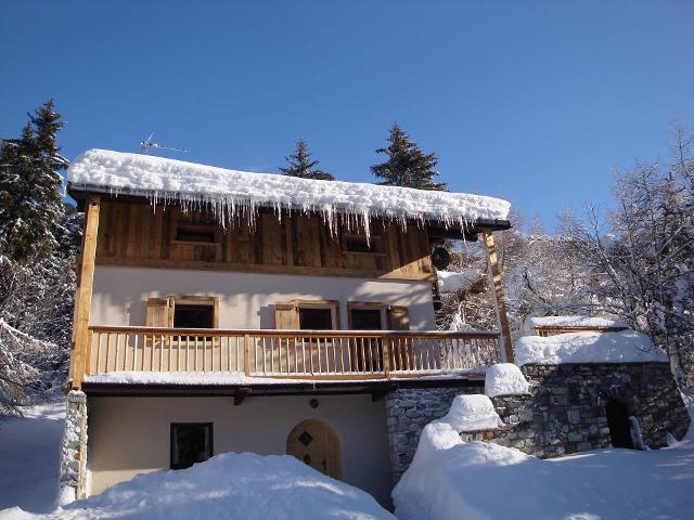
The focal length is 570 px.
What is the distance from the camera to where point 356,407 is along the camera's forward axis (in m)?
11.1

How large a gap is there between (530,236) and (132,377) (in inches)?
776

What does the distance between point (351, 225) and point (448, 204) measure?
7.23 ft

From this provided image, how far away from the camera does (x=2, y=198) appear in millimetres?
16953

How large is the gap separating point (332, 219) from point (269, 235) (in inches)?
54.5

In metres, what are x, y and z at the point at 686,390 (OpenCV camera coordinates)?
(7.41, 2.85, 12.45)

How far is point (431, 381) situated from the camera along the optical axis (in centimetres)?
1052

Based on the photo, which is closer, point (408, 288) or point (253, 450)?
point (253, 450)

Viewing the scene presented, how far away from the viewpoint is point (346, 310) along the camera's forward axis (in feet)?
39.5

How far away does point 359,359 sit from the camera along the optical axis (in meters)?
11.6

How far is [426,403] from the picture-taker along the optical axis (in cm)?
1051

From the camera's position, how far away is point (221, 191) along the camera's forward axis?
10430 millimetres

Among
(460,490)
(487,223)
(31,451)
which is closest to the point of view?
(460,490)

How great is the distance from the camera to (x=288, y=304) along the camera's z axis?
11.5 metres

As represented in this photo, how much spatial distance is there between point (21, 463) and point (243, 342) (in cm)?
747

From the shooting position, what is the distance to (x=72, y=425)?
8.40 metres

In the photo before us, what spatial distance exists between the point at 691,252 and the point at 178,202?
11859 millimetres

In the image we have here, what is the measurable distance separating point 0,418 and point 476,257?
18.3 metres

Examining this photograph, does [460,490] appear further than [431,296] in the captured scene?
No

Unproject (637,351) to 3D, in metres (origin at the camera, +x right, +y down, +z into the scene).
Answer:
(5.72, 1.81, 11.26)

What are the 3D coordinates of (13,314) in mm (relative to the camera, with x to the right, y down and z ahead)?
(-10420, 1711, 17844)

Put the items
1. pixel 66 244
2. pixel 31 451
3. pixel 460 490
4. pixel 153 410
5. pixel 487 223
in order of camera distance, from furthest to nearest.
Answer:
pixel 66 244 > pixel 31 451 > pixel 487 223 > pixel 153 410 > pixel 460 490
